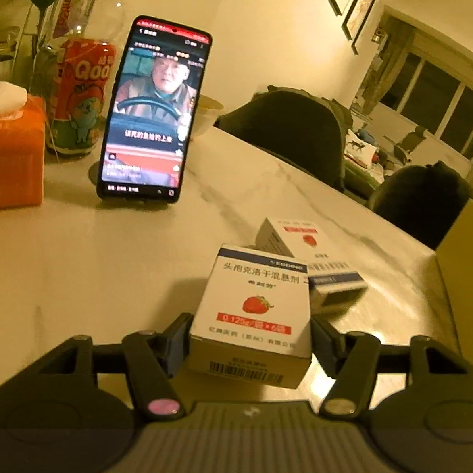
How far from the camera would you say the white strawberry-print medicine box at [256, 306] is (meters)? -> It's about 0.138 meters away.
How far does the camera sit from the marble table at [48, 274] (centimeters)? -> 14.7 centimeters or so.
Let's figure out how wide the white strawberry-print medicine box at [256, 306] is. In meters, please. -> Best guess: 0.050 meters.
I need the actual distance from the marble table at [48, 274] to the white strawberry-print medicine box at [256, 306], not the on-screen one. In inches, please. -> Somewhere around 4.9 inches.
